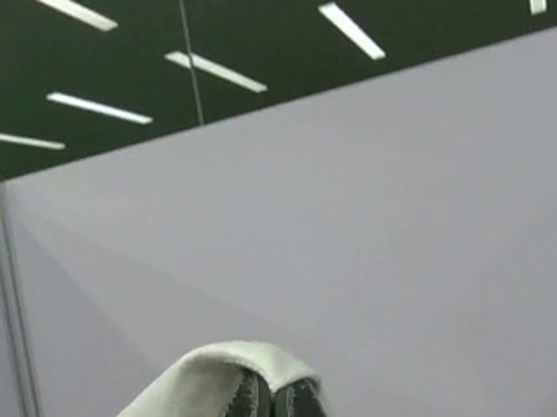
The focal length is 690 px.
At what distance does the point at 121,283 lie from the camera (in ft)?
3.75

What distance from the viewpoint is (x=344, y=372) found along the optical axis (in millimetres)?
987

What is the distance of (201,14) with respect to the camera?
51.51 inches

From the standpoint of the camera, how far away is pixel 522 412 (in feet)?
2.91

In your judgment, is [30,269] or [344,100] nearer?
[344,100]

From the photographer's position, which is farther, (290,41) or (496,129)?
(290,41)

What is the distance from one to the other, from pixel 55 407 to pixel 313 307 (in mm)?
542

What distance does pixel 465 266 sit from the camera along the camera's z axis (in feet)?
3.02

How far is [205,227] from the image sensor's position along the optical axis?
1.08m

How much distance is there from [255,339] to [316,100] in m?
0.37

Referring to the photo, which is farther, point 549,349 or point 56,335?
point 56,335

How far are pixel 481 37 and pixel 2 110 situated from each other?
3.357 ft

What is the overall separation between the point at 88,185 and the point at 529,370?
757mm

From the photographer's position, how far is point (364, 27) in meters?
1.32

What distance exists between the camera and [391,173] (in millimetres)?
962

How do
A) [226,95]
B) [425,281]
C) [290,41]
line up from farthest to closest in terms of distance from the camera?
[226,95]
[290,41]
[425,281]

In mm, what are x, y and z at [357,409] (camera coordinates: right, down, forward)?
(116, 296, 980)

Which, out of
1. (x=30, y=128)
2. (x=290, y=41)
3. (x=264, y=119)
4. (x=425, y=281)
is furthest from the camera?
(x=30, y=128)

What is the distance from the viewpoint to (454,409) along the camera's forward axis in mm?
923

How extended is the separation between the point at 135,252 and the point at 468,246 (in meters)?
0.54

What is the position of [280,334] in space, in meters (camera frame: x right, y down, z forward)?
(0.003, 0.192, 1.028)

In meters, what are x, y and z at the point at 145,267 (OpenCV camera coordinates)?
(-0.218, 0.099, 1.122)

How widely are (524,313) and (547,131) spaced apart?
23.6 centimetres
